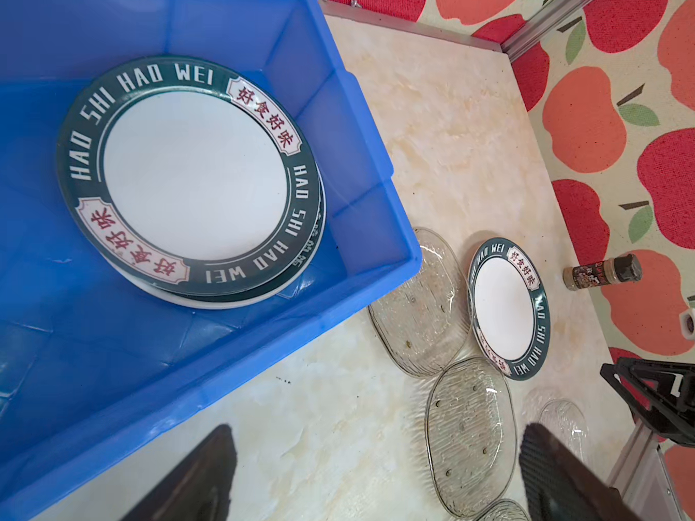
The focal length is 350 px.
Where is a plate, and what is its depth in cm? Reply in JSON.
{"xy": [189, 172], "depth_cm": 27.1}
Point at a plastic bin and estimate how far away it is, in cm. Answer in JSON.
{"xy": [47, 368], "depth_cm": 21.2}
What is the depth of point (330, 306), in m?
0.230
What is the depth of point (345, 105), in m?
0.285
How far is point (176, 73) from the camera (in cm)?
27.2
